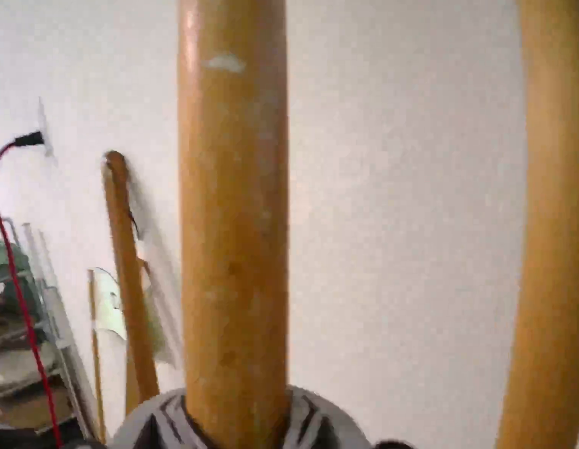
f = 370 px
Question: Depth comparison between point (340, 221) and the paint-flecked stick near (231, 223): which is farther?
Answer: point (340, 221)

Question: Can you tell if point (373, 158) is more than 10 cm away from the camera?
Answer: yes

Question: Checking: how far is the plain stick near (545, 223) from the paint-flecked stick near (231, 223)? Give it in centimetres.
Answer: 11.1 cm

Question: Can you see whether point (85, 136) or the plain stick near (545, 223) is farther from the camera?
Answer: point (85, 136)

Question: Is point (564, 404) at a shallower depth than point (336, 242)?
Answer: yes

